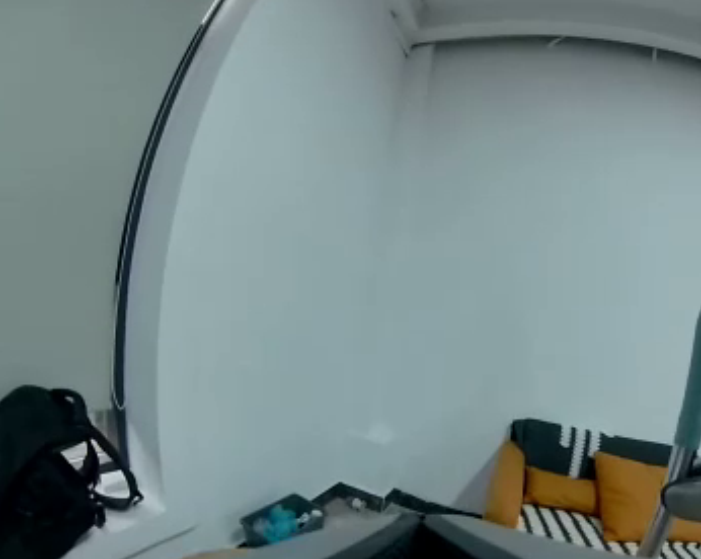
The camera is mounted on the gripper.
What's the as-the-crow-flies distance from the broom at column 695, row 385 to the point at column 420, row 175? ~1637 millimeters
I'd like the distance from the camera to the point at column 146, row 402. ~747 millimeters
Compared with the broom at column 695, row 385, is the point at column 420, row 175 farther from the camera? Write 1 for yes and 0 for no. 1
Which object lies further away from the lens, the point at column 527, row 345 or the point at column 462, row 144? the point at column 462, row 144
